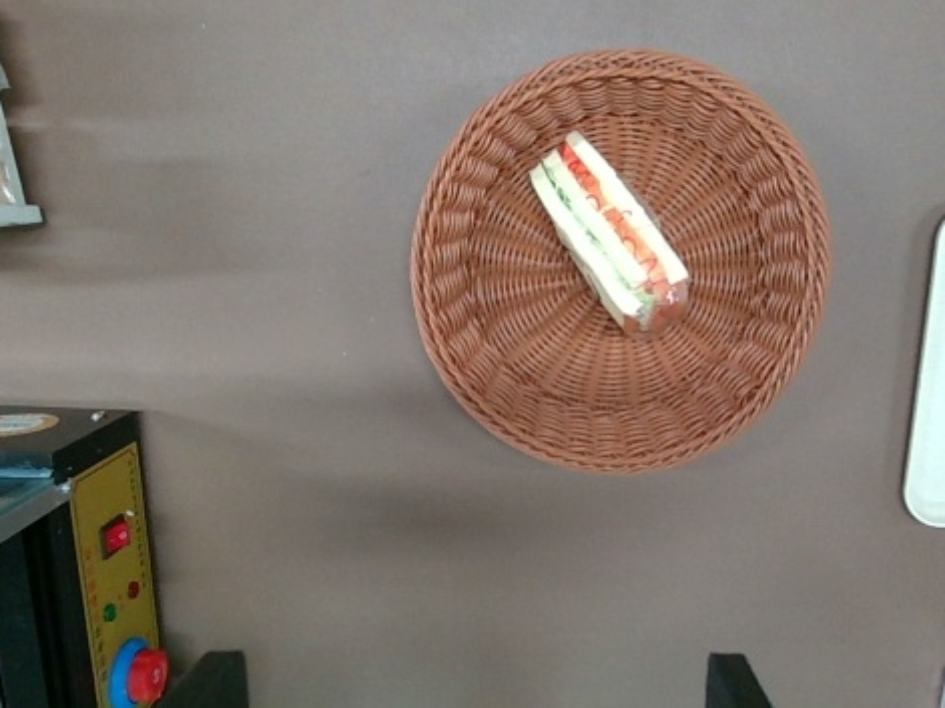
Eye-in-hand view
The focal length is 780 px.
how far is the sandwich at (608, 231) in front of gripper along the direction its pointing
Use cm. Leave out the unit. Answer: 36.2
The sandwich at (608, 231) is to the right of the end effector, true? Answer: Yes.
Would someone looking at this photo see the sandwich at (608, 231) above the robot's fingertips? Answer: Yes.
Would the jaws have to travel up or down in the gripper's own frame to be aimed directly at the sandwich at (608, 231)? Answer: up
